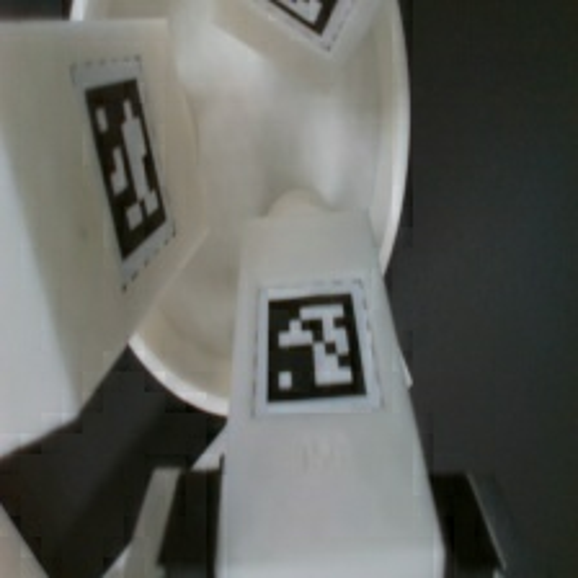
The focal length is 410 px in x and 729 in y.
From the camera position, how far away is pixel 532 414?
0.617 ft

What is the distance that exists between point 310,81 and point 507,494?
0.469ft

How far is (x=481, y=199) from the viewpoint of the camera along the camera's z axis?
16.7 centimetres

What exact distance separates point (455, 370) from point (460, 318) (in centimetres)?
1.4

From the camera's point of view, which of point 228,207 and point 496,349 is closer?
point 228,207

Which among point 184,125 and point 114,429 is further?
point 114,429

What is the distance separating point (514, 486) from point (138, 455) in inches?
6.74

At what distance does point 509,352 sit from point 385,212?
2.93 inches

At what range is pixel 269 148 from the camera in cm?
15.4

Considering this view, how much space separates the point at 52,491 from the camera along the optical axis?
167mm

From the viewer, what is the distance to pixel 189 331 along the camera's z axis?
0.490 feet

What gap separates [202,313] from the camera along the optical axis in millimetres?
152

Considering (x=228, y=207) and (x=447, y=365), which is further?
(x=447, y=365)

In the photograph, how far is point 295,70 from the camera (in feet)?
0.49

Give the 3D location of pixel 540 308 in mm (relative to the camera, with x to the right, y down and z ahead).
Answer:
(108, 6, 179)

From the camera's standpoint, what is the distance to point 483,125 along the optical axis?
6.37 inches

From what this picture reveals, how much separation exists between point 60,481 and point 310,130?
12.9 centimetres

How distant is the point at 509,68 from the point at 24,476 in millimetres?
213

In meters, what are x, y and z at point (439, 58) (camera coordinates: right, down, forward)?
(0.056, -0.048, 0.155)

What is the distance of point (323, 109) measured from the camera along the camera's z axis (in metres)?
0.15

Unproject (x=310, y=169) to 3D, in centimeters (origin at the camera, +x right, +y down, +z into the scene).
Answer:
(0.7, -2.5, 15.7)
